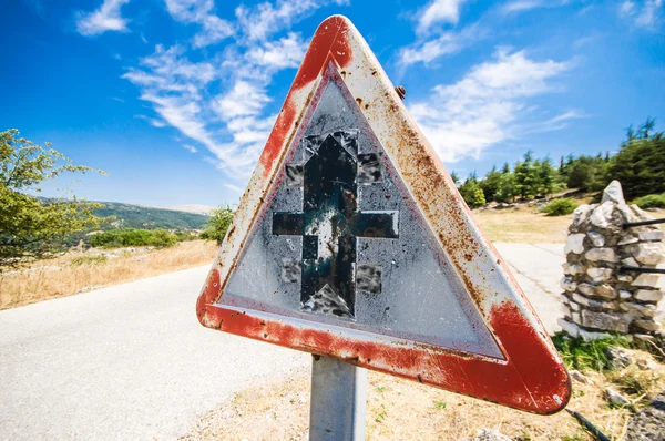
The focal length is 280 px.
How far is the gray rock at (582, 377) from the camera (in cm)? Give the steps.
Opposite edges: (570, 370), (589, 384)
Actual size ≈ 21.5 cm
Apparent size = √((589 - 570)² + (384 - 370)²) = 24 px
Distance from the camera = focal length · actual size / apparent size = 280 · 21.5 / 24 = 250.8 cm
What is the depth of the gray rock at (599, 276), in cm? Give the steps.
Opposite edges: (586, 272), (611, 273)
Actual size ≈ 28.4 cm
Apparent size = √((611 - 586)² + (273 - 272)²) = 25 px
Distance from the camera = focal length · actual size / apparent size = 280 · 28.4 / 25 = 318.1 cm
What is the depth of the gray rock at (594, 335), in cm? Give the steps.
Opposite edges: (579, 332), (613, 336)
Actual size ≈ 39.0 cm
Apparent size = √((613 - 579)² + (336 - 332)²) = 34 px
Distance from the camera = focal length · actual size / apparent size = 280 · 39.0 / 34 = 321.2 cm
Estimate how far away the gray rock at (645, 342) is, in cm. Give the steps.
Opposite edges: (632, 338), (657, 340)
Actual size ≈ 26.3 cm
Apparent size = √((657 - 632)² + (340 - 338)²) = 25 px
Distance from the camera = focal length · actual size / apparent size = 280 · 26.3 / 25 = 294.6 cm
